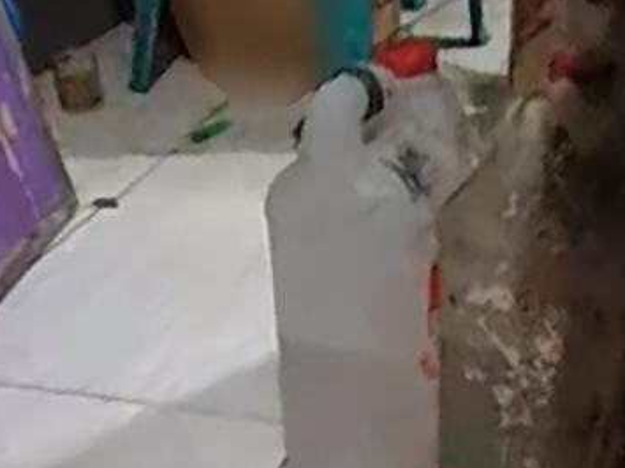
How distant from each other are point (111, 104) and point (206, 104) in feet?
0.451

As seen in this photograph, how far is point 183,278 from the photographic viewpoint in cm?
120.5

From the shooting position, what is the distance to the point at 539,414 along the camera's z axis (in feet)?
2.449

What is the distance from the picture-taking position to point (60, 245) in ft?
4.126

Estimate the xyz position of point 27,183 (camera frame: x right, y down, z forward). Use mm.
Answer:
(-297, -52, 1196)

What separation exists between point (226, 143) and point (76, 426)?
2.119 ft

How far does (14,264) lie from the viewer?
3.866ft

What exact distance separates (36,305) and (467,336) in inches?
21.14

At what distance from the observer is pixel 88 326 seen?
111.4cm

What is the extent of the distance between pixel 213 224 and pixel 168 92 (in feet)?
1.670

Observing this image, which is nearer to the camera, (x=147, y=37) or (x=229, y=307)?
(x=229, y=307)

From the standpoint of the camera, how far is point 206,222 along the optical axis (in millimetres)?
1300

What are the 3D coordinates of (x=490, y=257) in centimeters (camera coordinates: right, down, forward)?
(11.4, 1.5, 71.6)

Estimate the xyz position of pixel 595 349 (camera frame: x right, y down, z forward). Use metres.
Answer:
(0.187, 0.076, 0.729)

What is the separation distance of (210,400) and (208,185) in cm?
42.8

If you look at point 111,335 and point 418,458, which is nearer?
point 418,458

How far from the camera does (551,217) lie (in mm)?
689

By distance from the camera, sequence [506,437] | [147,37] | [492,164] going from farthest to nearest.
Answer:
[147,37], [506,437], [492,164]

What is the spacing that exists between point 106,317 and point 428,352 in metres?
0.445

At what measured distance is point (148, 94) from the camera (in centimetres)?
169.7

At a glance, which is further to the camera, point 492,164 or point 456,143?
point 456,143

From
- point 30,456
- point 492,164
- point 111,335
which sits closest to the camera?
point 492,164

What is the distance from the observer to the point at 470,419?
2.554ft
